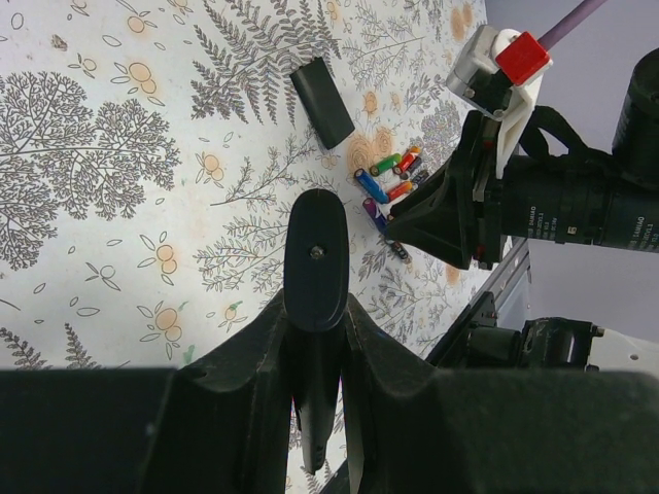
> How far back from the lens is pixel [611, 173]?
23.6 centimetres
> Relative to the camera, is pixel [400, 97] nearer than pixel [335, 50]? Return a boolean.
false
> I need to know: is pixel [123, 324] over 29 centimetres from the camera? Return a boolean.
false
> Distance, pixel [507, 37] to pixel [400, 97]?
18.7 centimetres
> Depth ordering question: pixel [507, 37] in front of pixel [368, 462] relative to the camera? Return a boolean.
false
